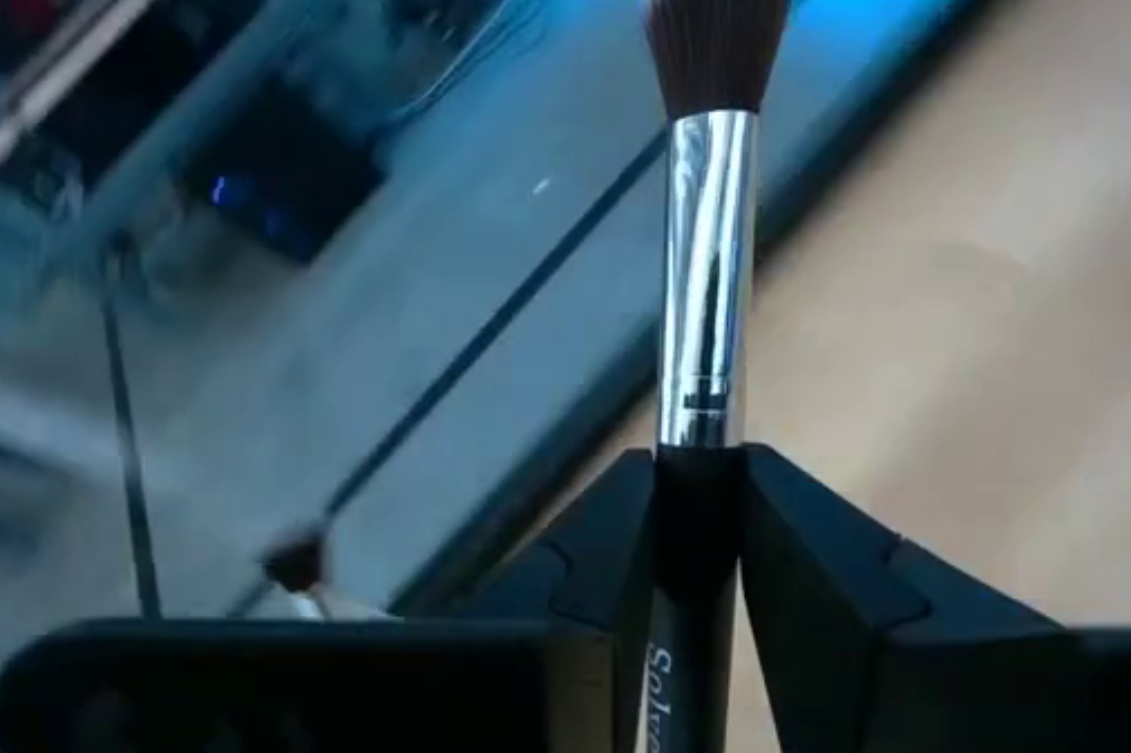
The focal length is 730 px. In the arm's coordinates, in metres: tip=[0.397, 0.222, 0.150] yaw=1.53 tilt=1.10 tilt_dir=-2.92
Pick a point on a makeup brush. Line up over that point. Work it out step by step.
Makeup brush: at (702, 202)
Where the gripper would land: (693, 490)
Offset right in the image ≈ 0.016 m
Offset up in the image ≈ 0.023 m
Image right, in the arm's axes = (cos(yaw), sin(yaw)) = (cos(1.53), sin(1.53)) = (0.041, 0.999)
Image up, in the arm's axes = (-sin(yaw), cos(yaw)) = (-0.999, 0.041)
Move = offset right · image right + offset up · image up = 0.016 · (0.041, 0.999) + 0.023 · (-0.999, 0.041) = (-0.022, 0.017) m
Target = tip + move = (0.397, 0.222) + (-0.022, 0.017) = (0.375, 0.239) m
Distance to move = √((-0.022)² + 0.017²) = 0.028 m
Lined up before moving (within 0.02 m)? 0.028 ≥ 0.02, so no
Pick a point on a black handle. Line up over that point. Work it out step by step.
Black handle: at (691, 512)
Where the gripper would land: (693, 490)
Offset right in the image ≈ 0.003 m
Offset up in the image ≈ -0.010 m
Image right, in the arm's axes = (cos(yaw), sin(yaw)) = (cos(1.53), sin(1.53)) = (0.041, 0.999)
Image up, in the arm's axes = (-sin(yaw), cos(yaw)) = (-0.999, 0.041)
Move = offset right · image right + offset up · image up = 0.003 · (0.041, 0.999) + (-0.010) · (-0.999, 0.041) = (0.010, 0.003) m
Target = tip + move = (0.397, 0.222) + (0.010, 0.003) = (0.407, 0.225) m
Distance to move = √(0.010² + 0.003²) = 0.010 m
Lined up before moving (within 0.02 m)? 0.010 < 0.02, so yes
